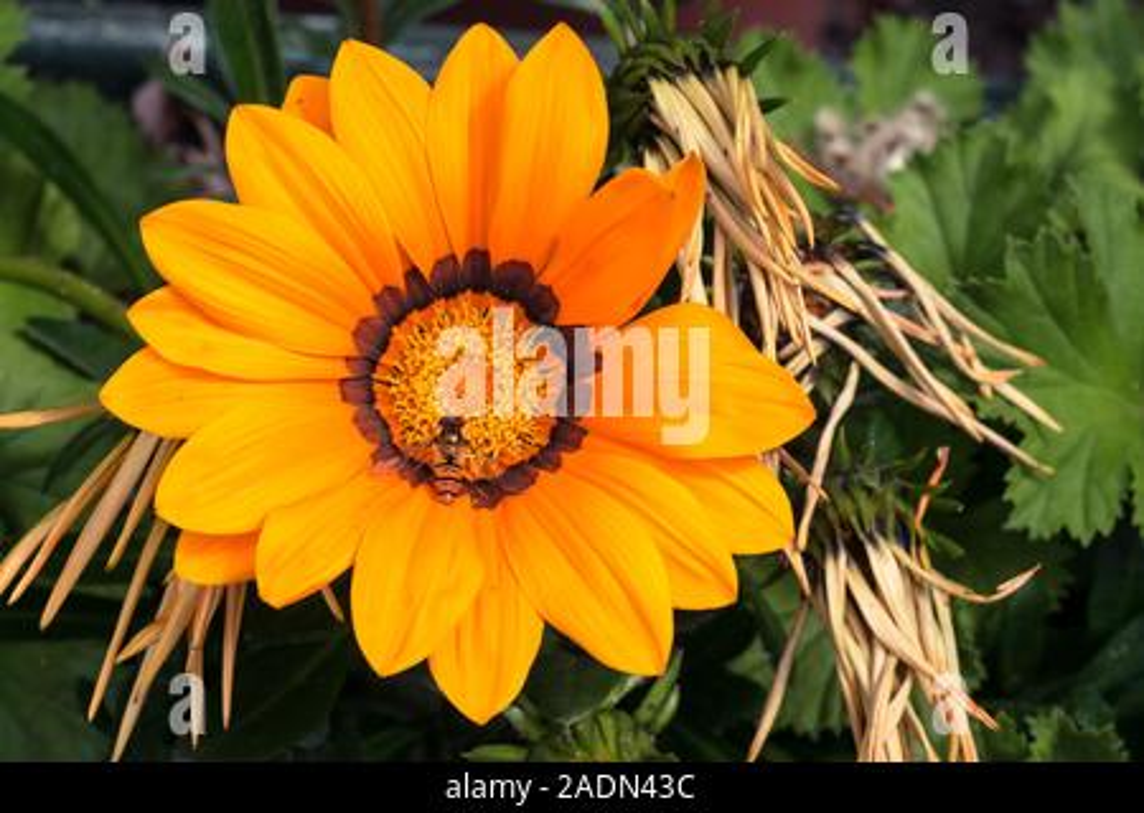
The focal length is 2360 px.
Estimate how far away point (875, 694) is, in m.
0.289
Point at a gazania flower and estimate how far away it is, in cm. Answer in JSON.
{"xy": [367, 372], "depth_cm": 27.9}
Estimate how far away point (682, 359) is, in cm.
26.3
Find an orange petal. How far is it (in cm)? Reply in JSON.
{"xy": [547, 146], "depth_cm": 26.4}
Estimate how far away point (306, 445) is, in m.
0.265
